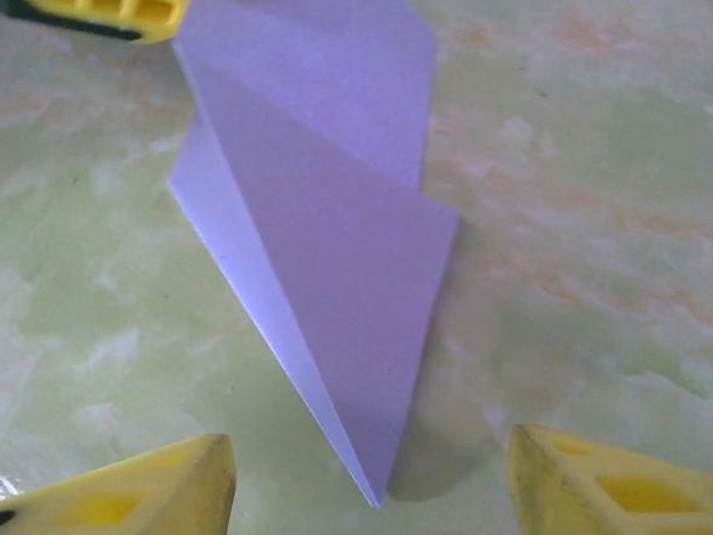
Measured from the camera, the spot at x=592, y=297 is 17 cm away.
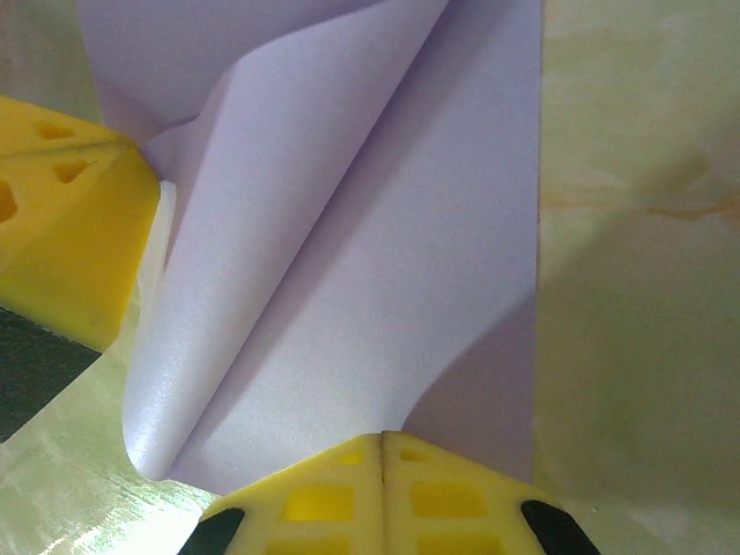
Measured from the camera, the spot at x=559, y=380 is 7 cm away.
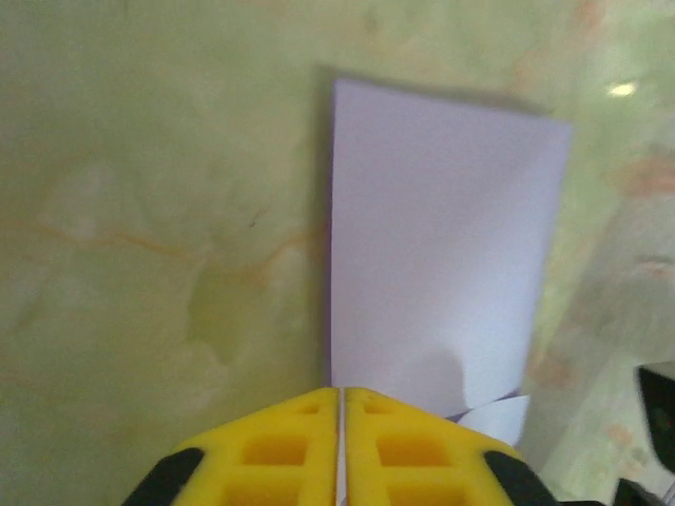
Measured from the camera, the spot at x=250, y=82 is 8 cm away.
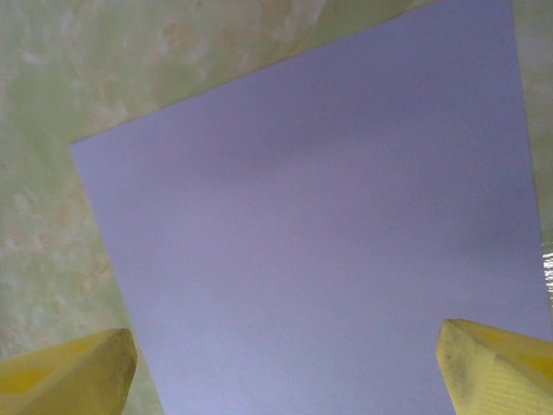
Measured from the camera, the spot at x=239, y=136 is 14 cm away.
